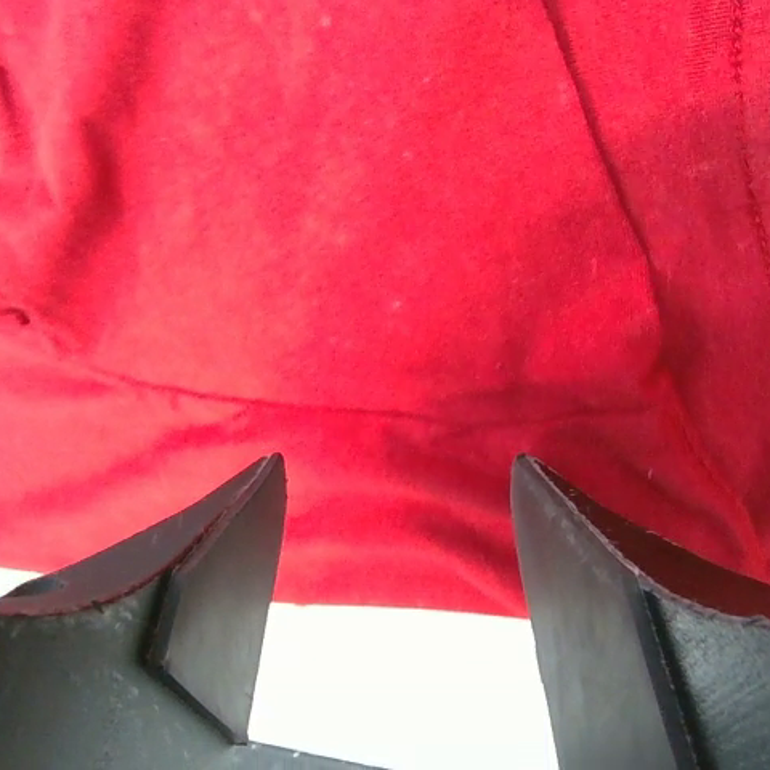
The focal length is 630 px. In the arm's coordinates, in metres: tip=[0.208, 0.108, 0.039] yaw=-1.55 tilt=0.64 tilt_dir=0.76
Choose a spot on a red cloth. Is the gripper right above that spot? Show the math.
Red cloth: at (395, 244)
Spot straight below the gripper: (445, 422)
Gap right in the image: about -0.013 m
Gap up in the image: about 0.047 m
Image right, in the arm's axes = (cos(yaw), sin(yaw)) = (cos(-1.55), sin(-1.55)) = (0.021, -1.000)
Image up, in the arm's axes = (-sin(yaw), cos(yaw)) = (1.000, 0.021)
Move = gap right * image right + gap up * image up = -0.013 * (0.021, -1.000) + 0.047 * (1.000, 0.021) = (0.047, 0.014) m
Goal = tip + move = (0.208, 0.108) + (0.047, 0.014) = (0.255, 0.122) m
Length of the move = sqrt(0.047^2 + 0.014^2) = 0.049 m
Lined up (within 0.02 m)? 0.049 >= 0.02, so no
